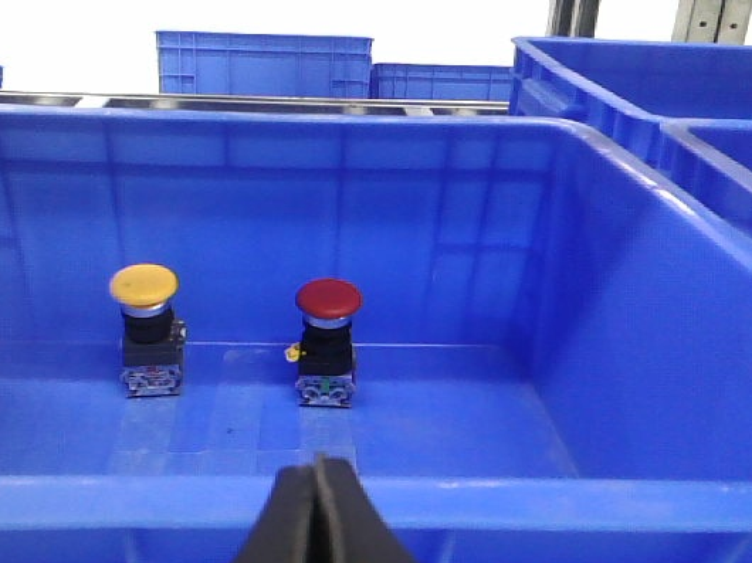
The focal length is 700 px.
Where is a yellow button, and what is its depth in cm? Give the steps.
Location: (146, 284)
Opposite edges: (111, 285), (178, 285)
Apparent span = 178 - 111 = 67 px
Real span: about 3.7 cm
Depth = focal length * real span / apparent span = 700 * 3.7 / 67 = 38.7 cm
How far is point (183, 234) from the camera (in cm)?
44.2
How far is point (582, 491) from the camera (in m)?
0.15
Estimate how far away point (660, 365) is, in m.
0.31
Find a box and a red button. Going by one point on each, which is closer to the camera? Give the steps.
Box: pixel (197, 63), depth: about 139.0 cm
Red button: pixel (324, 298), depth: about 40.2 cm
Compare the depths: 40.2 < 139.0
Closer: red button
